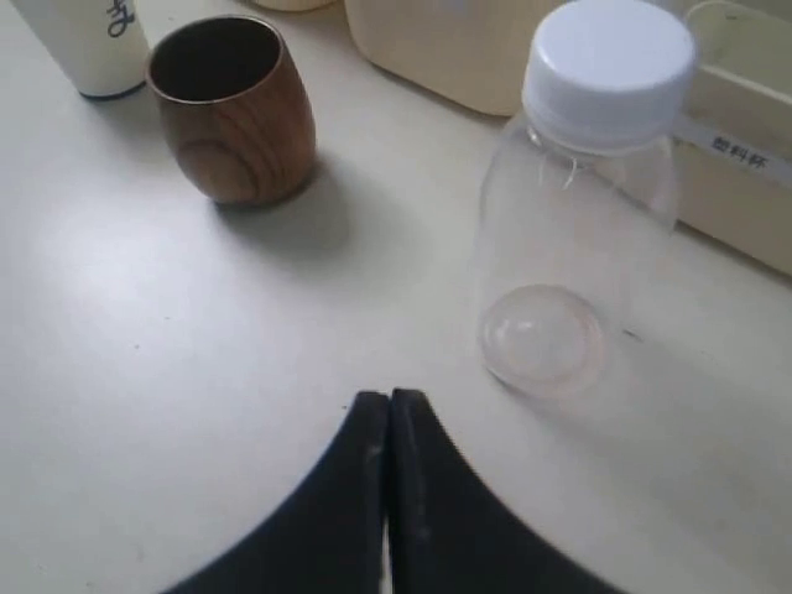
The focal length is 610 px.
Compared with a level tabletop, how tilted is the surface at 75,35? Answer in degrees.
approx. 81°
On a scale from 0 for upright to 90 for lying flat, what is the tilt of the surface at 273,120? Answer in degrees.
approx. 7°
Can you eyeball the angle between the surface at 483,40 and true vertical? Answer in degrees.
approx. 3°
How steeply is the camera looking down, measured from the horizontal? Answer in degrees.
approx. 57°
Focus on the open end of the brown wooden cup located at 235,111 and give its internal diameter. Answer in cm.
approx. 6.3 cm
